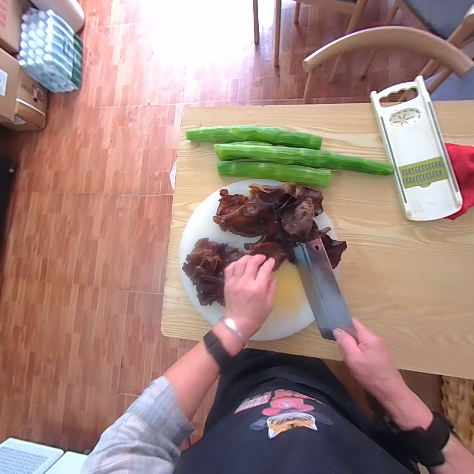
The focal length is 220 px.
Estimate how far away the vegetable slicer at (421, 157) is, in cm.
48.7
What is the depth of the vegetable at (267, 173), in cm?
52.2
